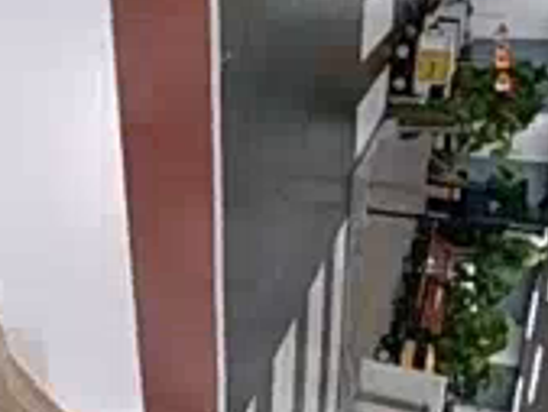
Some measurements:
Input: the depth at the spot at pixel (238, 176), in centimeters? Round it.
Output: 364 centimeters
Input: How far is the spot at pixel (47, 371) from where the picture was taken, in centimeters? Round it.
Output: 47 centimeters
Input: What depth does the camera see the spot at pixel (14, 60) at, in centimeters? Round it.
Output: 40 centimeters
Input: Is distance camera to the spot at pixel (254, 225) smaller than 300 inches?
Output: yes
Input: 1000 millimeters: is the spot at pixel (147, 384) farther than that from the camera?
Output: yes
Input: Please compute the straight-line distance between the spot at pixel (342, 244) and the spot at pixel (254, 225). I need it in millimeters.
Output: 2777 millimeters
